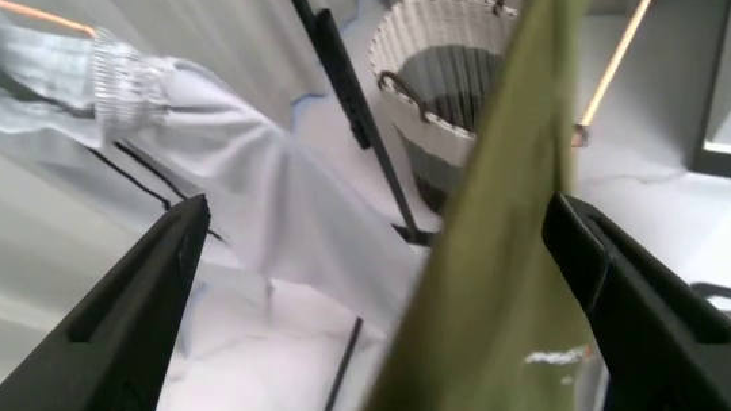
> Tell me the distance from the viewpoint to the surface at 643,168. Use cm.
roughly 120.6 centimeters
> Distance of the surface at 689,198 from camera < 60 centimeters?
no
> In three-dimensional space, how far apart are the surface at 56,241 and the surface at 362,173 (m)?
roughly 0.868 meters
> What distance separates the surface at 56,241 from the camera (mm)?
roughly 942 millimeters
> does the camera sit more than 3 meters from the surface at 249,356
no
